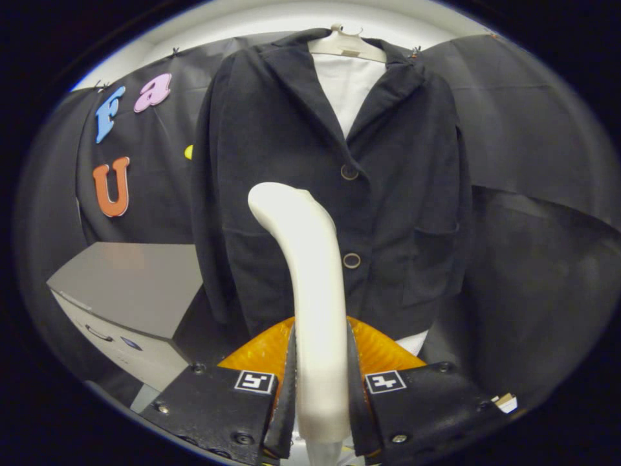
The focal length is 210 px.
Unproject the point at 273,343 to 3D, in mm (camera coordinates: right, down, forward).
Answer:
(-22, 71, 100)

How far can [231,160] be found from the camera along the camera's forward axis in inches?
8.59

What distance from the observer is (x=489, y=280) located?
0.413m

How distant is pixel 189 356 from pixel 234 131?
356 millimetres

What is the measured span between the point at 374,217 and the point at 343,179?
68 mm

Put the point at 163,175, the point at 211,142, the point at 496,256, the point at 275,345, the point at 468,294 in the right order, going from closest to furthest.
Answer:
the point at 275,345
the point at 211,142
the point at 496,256
the point at 468,294
the point at 163,175

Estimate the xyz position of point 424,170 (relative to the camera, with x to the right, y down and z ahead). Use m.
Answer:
(0.156, -0.101, 0.245)

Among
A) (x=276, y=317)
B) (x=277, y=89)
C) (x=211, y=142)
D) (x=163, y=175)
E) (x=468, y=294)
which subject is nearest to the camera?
(x=277, y=89)

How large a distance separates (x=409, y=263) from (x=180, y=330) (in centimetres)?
34.8

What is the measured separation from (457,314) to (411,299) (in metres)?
0.470

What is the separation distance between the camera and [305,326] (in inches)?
4.08

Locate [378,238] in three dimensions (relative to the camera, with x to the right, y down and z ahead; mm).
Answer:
(88, 8, 261)

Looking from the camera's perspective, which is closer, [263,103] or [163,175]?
[263,103]

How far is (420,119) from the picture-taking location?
226 mm

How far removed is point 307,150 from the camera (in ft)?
0.705

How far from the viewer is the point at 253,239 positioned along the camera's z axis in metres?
0.243

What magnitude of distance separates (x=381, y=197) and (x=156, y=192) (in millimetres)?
868

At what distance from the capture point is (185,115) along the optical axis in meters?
0.572

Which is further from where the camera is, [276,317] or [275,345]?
[276,317]

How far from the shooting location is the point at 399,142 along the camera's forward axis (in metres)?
0.233

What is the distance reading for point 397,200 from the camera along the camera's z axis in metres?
0.252

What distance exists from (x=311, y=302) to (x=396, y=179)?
0.215 meters
